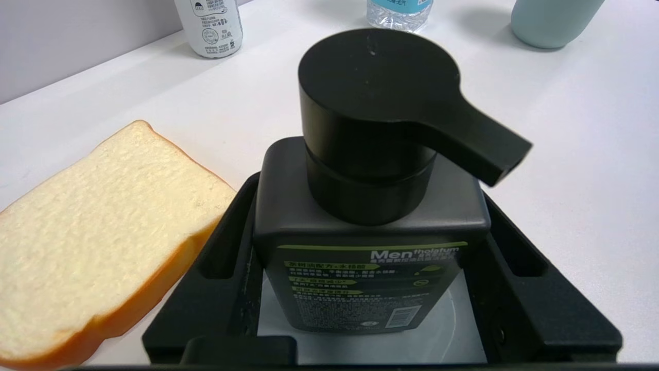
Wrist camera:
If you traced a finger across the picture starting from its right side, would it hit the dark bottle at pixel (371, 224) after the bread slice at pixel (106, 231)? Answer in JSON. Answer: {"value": "no"}
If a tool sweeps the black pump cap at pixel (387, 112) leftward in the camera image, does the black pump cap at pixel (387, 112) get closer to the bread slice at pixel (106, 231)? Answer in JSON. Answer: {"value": "yes"}
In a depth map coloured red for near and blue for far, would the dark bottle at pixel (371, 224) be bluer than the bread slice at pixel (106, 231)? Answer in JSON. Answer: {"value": "no"}
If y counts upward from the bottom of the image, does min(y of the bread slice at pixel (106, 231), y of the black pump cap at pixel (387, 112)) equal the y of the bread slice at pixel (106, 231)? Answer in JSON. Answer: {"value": "yes"}
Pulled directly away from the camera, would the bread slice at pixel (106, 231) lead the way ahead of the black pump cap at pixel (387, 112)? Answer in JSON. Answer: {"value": "yes"}
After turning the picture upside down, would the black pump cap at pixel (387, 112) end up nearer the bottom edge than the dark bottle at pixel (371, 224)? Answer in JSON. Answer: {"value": "yes"}
